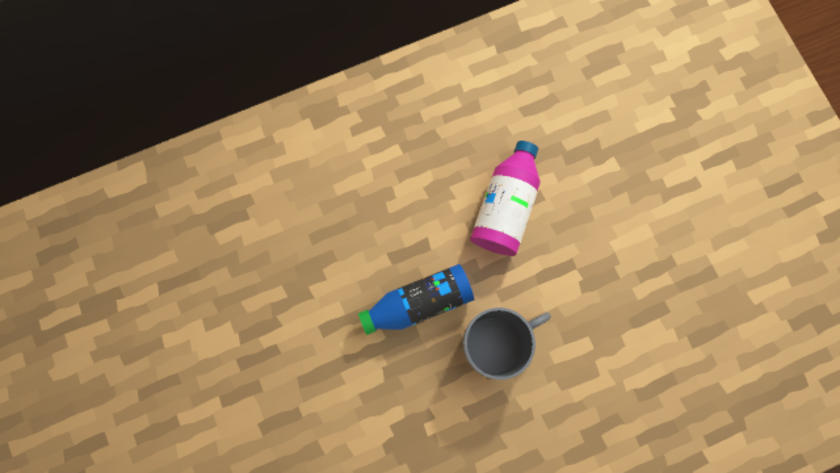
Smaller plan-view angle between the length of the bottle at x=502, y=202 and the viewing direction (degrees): 20
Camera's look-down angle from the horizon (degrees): 79
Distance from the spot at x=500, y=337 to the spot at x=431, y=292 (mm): 115
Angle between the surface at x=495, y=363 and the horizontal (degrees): 0
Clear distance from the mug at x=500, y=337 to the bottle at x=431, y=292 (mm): 20
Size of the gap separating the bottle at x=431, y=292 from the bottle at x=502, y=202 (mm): 35
